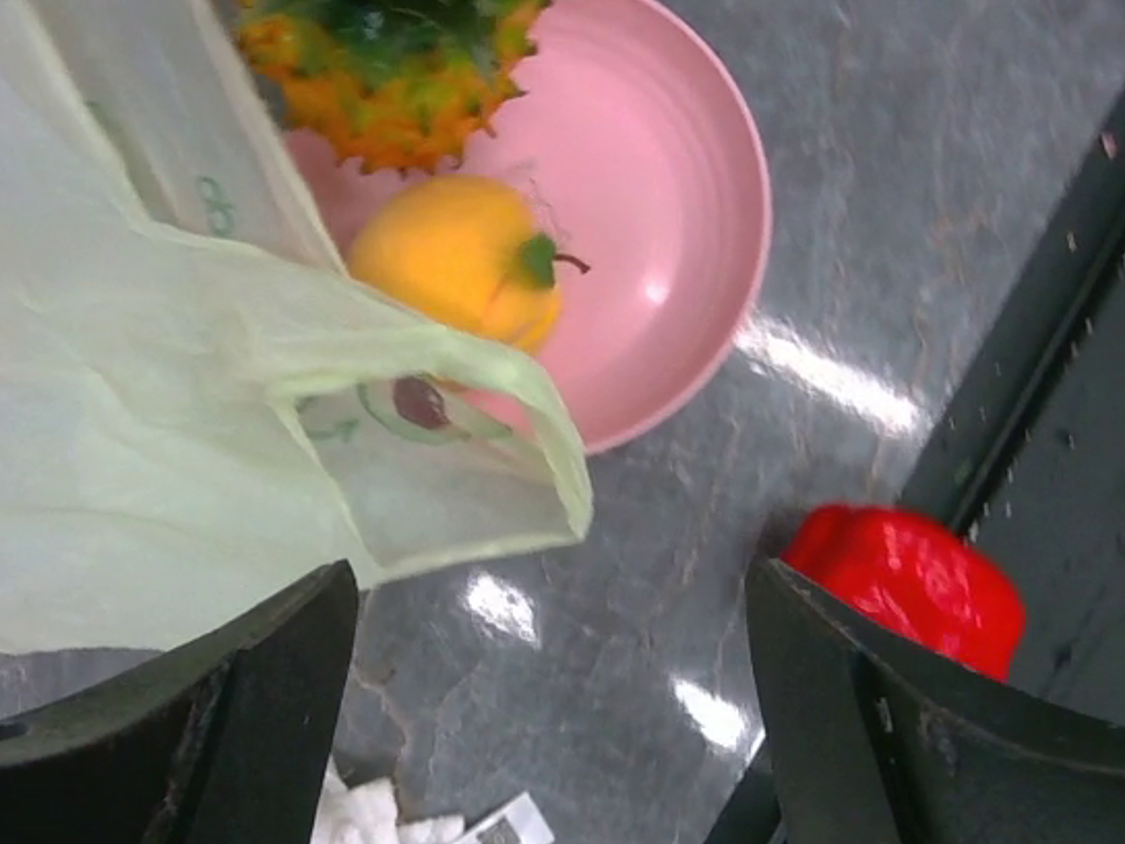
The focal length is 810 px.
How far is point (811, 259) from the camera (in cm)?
34.7
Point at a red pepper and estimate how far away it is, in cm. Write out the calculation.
Position in the image: (888, 563)
Edges: (810, 515), (1017, 639)
Size in the image = sqrt((1017 - 810)**2 + (639 - 515)**2) = 241 px
Physical size ~ 8.9 cm
Depth = focal length * physical size / size in the image = 810 * 8.9 / 241 = 29.9 cm
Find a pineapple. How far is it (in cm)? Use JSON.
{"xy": [387, 63], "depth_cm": 22.4}
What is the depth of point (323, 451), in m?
0.266
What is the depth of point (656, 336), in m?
0.343
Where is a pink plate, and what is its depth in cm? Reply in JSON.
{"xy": [631, 145], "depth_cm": 34.2}
